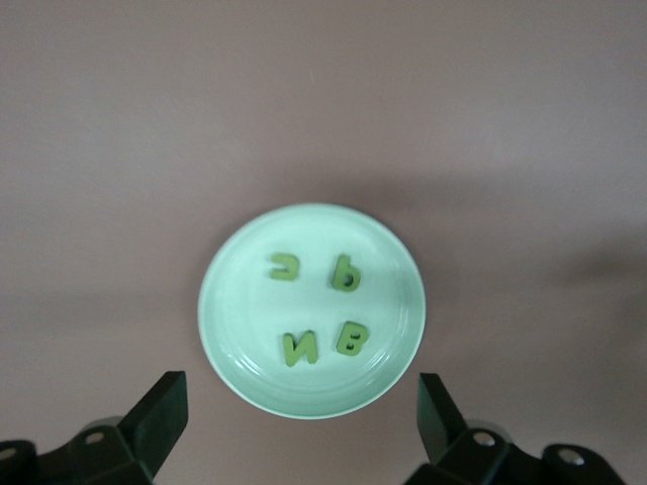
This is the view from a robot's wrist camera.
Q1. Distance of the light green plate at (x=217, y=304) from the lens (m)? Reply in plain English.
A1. Along the camera's viewing axis, the light green plate at (x=217, y=304) is 0.350 m out.

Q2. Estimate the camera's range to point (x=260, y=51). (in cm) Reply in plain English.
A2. In this image, the depth of point (x=260, y=51) is roughly 32.6 cm.

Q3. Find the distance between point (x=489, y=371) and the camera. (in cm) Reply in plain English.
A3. In camera coordinates, point (x=489, y=371) has a depth of 40.2 cm.

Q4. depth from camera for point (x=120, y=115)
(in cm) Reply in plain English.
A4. Relative to the camera, point (x=120, y=115) sits at a depth of 32.6 cm.

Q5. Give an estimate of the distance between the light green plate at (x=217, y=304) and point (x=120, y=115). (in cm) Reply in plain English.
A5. The distance of the light green plate at (x=217, y=304) from point (x=120, y=115) is about 18.0 cm.

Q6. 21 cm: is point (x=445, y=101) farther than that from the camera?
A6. Yes

